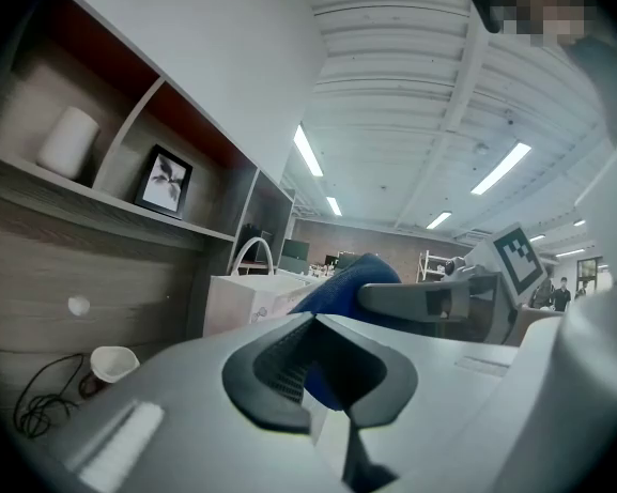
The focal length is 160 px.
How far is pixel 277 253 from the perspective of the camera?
2.087 feet

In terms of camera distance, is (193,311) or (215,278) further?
(193,311)

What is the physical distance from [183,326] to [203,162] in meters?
0.494

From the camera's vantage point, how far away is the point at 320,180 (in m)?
3.606

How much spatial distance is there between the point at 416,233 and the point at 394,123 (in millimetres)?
4106

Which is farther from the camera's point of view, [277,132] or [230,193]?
[277,132]

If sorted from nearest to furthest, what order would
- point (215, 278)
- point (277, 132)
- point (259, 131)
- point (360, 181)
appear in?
point (215, 278)
point (259, 131)
point (277, 132)
point (360, 181)

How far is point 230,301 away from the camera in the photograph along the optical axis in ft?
0.994

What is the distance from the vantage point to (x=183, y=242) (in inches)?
14.42

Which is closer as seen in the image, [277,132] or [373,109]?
[277,132]

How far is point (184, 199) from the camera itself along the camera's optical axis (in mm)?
326

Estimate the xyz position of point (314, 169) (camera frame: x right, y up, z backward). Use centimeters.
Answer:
(10.3, 126.1, -247.0)

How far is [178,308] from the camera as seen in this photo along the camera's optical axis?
38.5cm

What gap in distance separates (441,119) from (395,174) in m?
1.422

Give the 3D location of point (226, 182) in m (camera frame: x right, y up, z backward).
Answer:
(-0.254, 0.195, -0.443)

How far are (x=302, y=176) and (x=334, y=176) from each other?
78.3 cm

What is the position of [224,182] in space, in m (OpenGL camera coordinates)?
(-0.263, 0.197, -0.446)

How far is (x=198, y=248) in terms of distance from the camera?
0.415 meters

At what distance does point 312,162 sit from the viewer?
226.7 cm

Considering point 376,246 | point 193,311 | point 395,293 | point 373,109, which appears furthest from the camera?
point 376,246

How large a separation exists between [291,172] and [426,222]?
4.189 m

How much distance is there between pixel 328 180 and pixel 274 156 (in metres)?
3.090

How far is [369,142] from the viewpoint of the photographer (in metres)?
2.142
